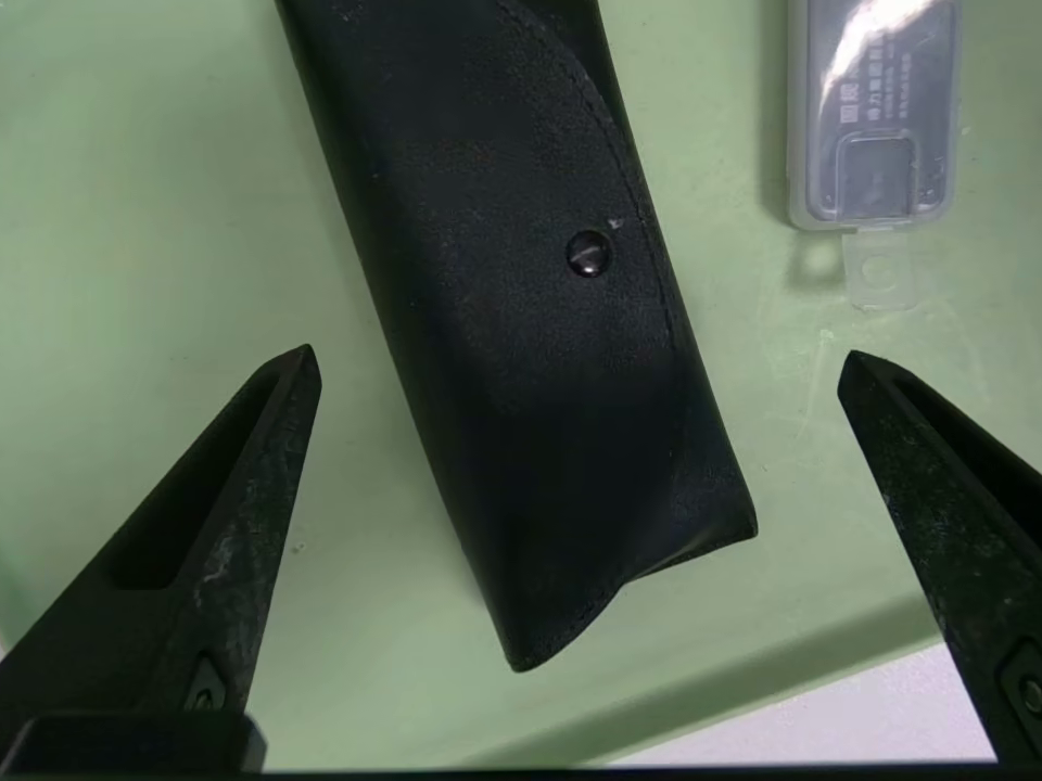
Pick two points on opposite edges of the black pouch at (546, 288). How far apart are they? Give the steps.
Real span ≈ 6.6 cm
Opposite edges: (387, 340), (665, 251)
Span in pixels = sqrt((665 - 387)^2 + (340 - 251)^2) = 292 px
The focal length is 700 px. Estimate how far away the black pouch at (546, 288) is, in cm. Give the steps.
Depth = focal length * real span / span in pixels = 700 * 6.6 / 292 = 15.8 cm
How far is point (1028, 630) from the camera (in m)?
0.08
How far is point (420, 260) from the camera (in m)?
0.15
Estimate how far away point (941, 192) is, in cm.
16.3
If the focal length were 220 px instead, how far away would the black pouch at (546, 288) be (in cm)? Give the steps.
Depth = focal length * real span / span in pixels = 220 * 6.6 / 292 = 5.0 cm
